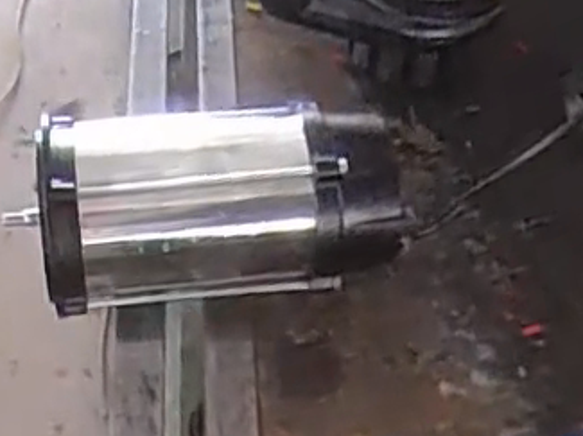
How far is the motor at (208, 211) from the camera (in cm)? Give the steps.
Opposite edges: (4, 221), (400, 174)
True span ≈ 29.1 cm
Span in pixels = √((400 - 4)² + (221 - 174)²) = 399 px
Focal length ≈ 1050 px
Depth = focal length × true span / span in pixels = 1050 × 29.1 / 399 = 76.6 cm
